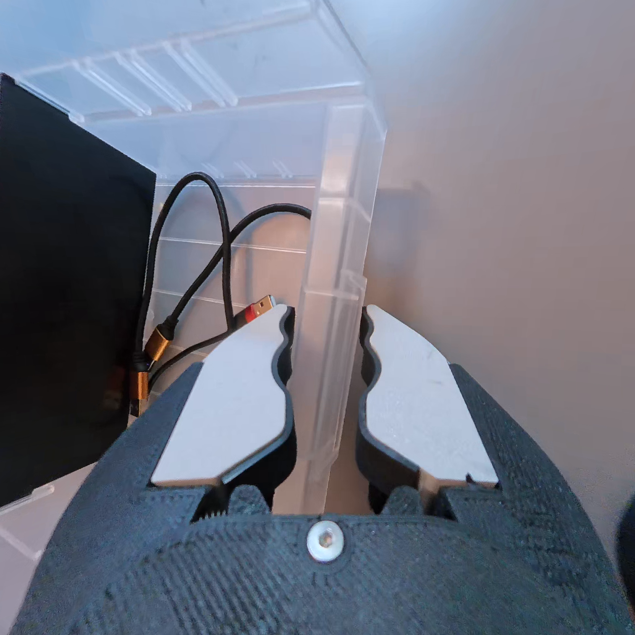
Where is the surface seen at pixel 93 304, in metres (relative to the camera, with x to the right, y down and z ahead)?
(-0.123, -0.007, 0.175)

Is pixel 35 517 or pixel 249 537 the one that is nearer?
pixel 249 537

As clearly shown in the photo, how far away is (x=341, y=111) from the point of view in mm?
105

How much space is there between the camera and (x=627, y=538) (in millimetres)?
107

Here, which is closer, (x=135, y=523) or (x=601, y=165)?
(x=135, y=523)

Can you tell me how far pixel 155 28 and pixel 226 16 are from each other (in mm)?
25

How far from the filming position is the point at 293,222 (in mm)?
164

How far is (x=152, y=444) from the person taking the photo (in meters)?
0.069

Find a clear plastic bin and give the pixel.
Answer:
[334, 241]

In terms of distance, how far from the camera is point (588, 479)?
116 mm

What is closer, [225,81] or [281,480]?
[281,480]

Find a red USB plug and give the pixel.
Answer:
(256, 311)

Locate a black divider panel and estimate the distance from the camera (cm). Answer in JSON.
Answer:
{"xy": [60, 301], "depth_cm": 16.0}

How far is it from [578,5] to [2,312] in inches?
10.59

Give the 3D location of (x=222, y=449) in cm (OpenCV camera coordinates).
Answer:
(-2.1, 2.9, 6.8)

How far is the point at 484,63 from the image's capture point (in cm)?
13.5

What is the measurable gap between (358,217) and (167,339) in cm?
14.2

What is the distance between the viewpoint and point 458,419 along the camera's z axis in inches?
2.90

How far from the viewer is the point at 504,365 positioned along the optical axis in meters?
0.129

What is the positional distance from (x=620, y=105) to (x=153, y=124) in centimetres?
19.2
